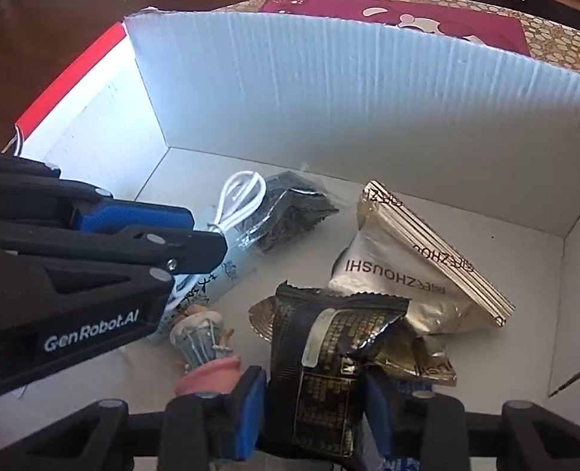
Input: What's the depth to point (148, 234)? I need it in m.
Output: 0.154 m
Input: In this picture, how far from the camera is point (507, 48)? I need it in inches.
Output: 12.6 in
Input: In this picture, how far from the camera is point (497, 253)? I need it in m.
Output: 0.231 m
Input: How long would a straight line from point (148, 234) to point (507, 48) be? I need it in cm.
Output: 32.7 cm
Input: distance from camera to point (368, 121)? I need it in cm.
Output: 23.0 cm
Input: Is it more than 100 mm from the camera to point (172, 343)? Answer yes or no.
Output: Yes
